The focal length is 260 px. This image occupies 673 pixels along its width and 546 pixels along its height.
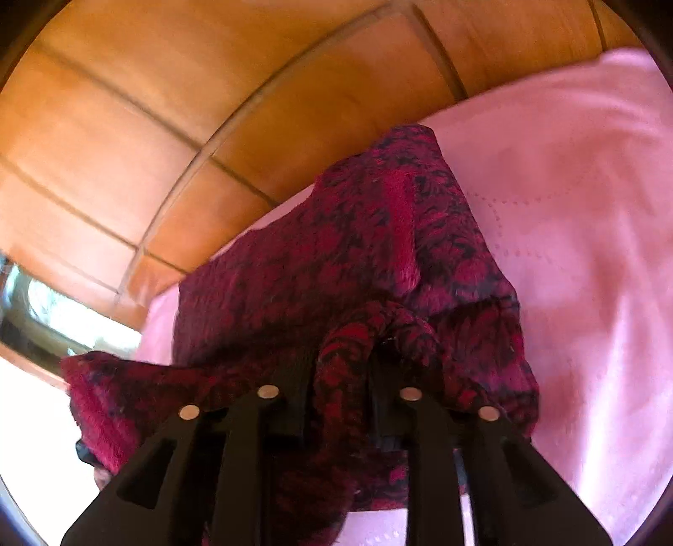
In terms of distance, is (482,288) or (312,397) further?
(482,288)

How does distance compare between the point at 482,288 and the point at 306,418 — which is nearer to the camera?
the point at 306,418

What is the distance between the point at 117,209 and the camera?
422 millimetres

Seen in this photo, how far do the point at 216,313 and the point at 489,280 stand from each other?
0.238 metres

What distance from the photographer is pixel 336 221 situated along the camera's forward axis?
7.29 inches

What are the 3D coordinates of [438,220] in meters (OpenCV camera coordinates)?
(0.065, -0.041, 0.147)

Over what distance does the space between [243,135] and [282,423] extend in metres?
0.420

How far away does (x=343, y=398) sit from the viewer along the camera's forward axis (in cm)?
8.5

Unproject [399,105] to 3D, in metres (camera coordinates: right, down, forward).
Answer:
(0.101, -0.277, 0.316)

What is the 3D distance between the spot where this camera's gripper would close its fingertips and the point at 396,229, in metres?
0.080

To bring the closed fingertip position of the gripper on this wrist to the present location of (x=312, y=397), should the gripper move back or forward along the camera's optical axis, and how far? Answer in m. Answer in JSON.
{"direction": "back", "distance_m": 0.043}

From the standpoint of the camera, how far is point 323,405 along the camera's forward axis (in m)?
0.084

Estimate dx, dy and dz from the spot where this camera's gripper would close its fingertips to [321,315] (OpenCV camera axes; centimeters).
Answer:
(-0.8, -1.8, 3.2)

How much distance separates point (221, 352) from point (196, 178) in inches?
13.97

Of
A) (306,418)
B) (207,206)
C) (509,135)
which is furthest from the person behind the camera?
(207,206)

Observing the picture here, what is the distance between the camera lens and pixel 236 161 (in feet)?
1.275

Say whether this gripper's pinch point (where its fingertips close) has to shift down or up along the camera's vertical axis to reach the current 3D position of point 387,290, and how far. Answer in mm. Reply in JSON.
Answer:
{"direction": "up", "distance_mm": 34}

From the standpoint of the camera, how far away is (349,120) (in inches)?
13.50

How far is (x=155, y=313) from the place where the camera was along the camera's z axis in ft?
2.165

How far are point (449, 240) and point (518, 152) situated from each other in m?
0.148

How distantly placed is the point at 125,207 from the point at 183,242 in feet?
0.573

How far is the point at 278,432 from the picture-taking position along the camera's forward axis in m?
0.067

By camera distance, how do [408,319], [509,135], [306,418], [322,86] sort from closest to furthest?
1. [306,418]
2. [408,319]
3. [509,135]
4. [322,86]

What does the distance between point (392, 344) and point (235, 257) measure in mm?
211

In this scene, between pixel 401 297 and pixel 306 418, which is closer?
pixel 306 418

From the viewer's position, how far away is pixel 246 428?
0.062 meters

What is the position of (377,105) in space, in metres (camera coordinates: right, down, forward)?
(0.068, -0.275, 0.319)
